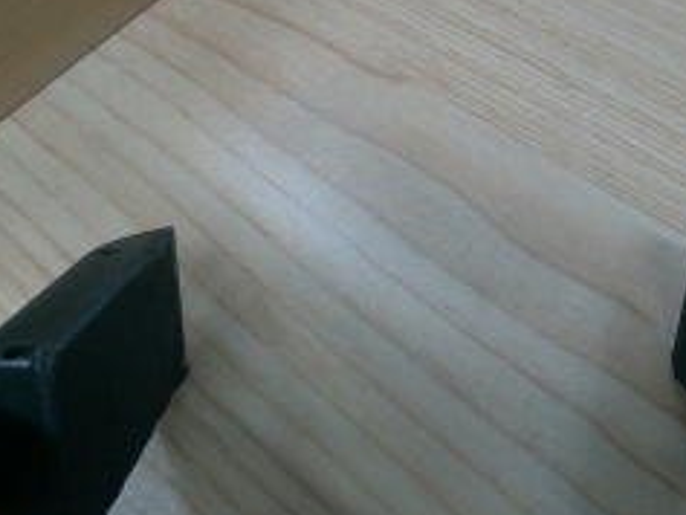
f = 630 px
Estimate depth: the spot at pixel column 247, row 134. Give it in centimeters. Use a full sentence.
Relative to the camera, the spot at pixel column 247, row 134 sits at a depth of 13.9 cm.
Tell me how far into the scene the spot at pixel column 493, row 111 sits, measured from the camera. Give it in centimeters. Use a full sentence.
Seen from the camera, the spot at pixel column 493, row 111 lies at a depth of 13.6 cm.
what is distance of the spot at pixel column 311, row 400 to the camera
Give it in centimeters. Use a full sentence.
The depth of the spot at pixel column 311, row 400 is 11.2 cm.
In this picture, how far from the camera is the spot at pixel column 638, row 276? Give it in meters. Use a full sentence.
In this image, the depth of the spot at pixel column 638, row 276 is roughly 0.115 m.
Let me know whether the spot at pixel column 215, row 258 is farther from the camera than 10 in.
no
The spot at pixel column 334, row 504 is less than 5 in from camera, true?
yes
